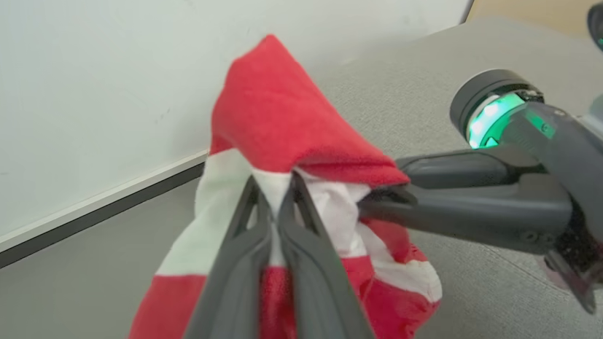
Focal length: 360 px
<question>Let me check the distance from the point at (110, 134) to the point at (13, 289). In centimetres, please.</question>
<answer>33.8</answer>
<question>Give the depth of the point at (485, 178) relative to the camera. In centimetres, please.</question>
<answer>15.0</answer>
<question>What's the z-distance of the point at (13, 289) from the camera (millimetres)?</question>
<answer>606</answer>
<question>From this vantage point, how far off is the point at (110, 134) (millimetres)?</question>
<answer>638</answer>
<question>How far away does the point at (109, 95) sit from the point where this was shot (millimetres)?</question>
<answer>596</answer>
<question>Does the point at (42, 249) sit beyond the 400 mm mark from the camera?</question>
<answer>Yep</answer>
